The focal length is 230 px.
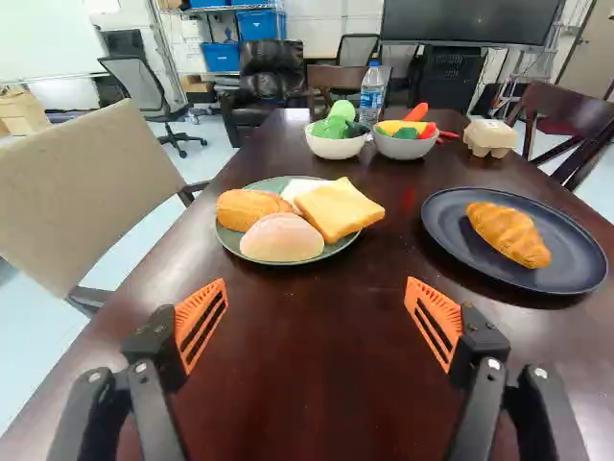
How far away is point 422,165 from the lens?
0.58m

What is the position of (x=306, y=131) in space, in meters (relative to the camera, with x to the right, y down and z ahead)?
(-0.023, -0.272, 0.569)

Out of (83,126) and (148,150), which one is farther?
(148,150)

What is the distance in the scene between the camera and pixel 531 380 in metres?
0.10

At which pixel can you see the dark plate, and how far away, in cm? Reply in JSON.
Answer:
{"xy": [441, 230], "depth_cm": 37.6}

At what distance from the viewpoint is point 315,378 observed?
0.717 ft

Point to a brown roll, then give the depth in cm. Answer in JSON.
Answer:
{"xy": [251, 206], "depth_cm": 34.8}

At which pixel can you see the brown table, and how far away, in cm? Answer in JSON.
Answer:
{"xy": [317, 375], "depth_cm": 22.1}

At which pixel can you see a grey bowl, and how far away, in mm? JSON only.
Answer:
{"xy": [403, 149], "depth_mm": 561}

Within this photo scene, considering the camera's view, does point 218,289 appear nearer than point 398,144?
Yes

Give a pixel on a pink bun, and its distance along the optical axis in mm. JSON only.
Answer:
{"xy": [281, 237], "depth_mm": 289}

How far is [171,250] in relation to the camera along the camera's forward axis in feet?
1.16

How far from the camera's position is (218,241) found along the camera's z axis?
0.37 m

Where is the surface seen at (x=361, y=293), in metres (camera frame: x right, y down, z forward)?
(0.058, 0.069, 0.294)

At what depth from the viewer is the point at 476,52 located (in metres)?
2.47

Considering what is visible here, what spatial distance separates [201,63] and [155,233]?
264.5cm

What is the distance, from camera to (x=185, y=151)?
2.70m

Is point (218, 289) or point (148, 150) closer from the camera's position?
point (218, 289)

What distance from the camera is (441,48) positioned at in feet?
8.17

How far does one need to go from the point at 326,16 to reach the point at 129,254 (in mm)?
3484

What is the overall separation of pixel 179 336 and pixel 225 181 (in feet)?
1.50

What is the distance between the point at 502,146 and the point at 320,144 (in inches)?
18.42
